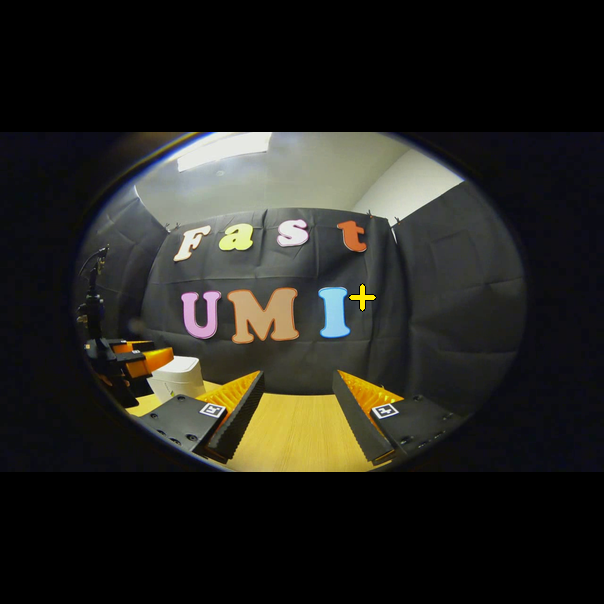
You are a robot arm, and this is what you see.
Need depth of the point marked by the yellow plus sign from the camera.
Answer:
about 777 mm
